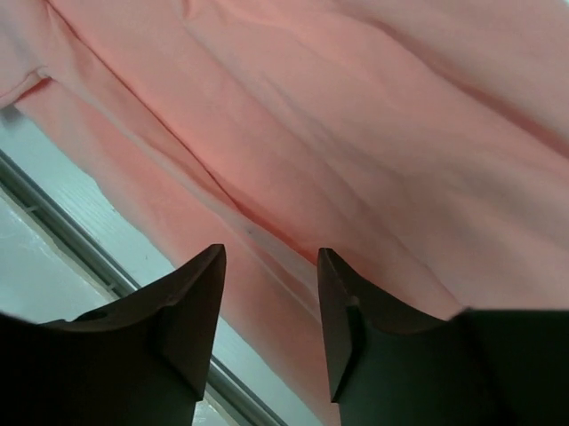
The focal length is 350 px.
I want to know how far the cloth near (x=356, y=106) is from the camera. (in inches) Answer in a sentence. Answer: The cloth near (x=356, y=106) has a depth from the camera of 6.2 in.
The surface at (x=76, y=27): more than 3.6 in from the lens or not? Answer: Yes.
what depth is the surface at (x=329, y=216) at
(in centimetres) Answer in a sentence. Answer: Relative to the camera, the surface at (x=329, y=216) sits at a depth of 18.0 cm.
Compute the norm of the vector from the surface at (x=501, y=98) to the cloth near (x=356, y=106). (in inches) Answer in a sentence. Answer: Measured point to point, the surface at (x=501, y=98) and the cloth near (x=356, y=106) are 2.3 in apart.
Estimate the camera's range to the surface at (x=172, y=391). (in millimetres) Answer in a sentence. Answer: The surface at (x=172, y=391) is at a depth of 83 mm.
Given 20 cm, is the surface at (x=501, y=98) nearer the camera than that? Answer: Yes.
